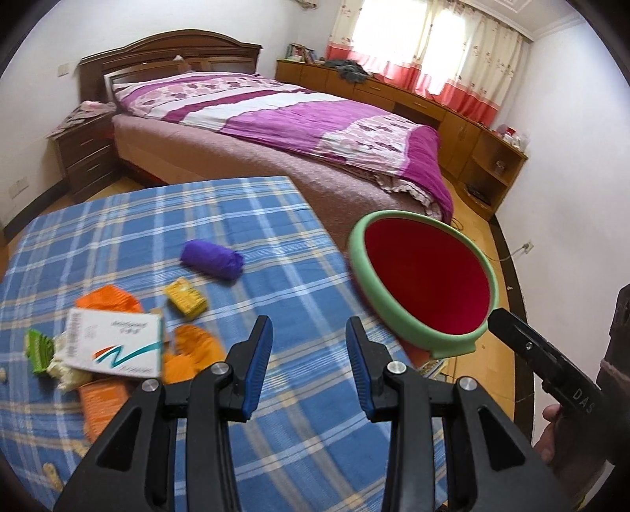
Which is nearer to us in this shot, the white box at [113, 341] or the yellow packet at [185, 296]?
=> white box
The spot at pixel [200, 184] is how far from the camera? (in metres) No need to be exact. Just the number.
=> 0.38
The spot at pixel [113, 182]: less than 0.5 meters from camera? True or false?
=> false
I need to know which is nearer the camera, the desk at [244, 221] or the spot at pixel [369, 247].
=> desk at [244, 221]
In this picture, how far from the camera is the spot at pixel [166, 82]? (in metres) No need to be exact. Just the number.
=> 1.19
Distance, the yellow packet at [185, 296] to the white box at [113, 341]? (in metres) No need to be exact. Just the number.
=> 0.09
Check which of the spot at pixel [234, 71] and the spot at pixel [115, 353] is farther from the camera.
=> spot at pixel [234, 71]
